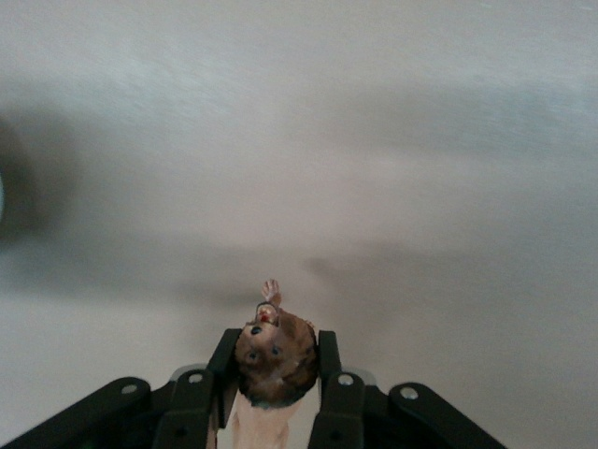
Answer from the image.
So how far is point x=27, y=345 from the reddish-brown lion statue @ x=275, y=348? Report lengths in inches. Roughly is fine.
10 in or so.
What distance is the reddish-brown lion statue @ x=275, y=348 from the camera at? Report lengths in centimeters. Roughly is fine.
It's about 12 cm away.
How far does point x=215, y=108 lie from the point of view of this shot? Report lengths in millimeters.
I'd say 202 mm.
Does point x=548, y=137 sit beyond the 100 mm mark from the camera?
Yes.
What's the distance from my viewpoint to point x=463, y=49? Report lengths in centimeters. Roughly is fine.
About 18 cm.
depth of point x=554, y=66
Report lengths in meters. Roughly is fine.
Estimated at 0.18 m.
